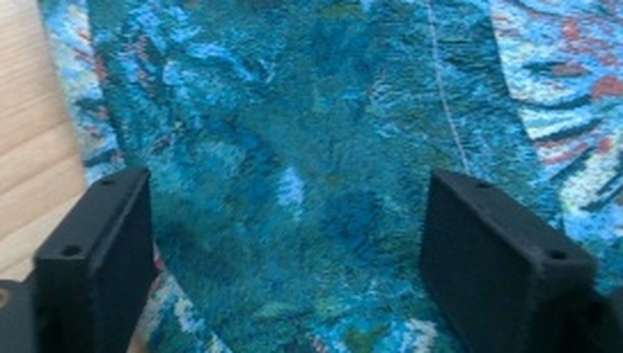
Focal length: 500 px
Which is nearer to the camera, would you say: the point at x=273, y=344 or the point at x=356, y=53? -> point at x=273, y=344
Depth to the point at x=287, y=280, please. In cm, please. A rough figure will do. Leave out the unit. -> 11
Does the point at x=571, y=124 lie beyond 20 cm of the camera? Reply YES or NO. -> NO.
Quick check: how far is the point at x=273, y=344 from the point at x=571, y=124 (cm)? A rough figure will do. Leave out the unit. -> 9
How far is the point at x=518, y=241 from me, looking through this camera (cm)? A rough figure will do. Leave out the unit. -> 7
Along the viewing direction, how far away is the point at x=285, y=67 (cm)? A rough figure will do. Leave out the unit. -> 13
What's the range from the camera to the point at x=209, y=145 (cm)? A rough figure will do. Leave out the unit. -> 12
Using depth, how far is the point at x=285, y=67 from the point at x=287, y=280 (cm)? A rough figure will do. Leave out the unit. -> 6
